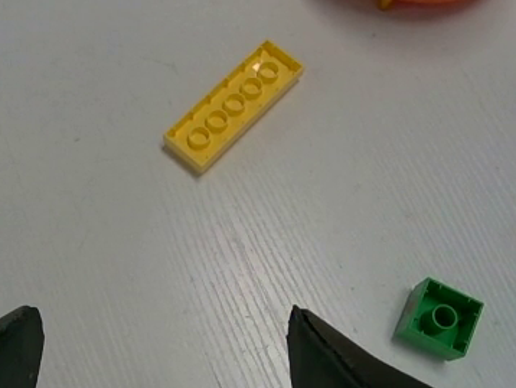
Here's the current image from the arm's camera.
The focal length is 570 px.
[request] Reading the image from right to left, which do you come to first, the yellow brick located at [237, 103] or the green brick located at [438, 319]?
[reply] The green brick
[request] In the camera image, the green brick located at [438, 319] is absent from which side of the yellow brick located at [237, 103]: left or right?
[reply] Left
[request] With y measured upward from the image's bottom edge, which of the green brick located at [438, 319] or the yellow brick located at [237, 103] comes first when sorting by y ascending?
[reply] The green brick
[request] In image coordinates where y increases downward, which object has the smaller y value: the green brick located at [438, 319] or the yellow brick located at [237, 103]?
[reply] The yellow brick
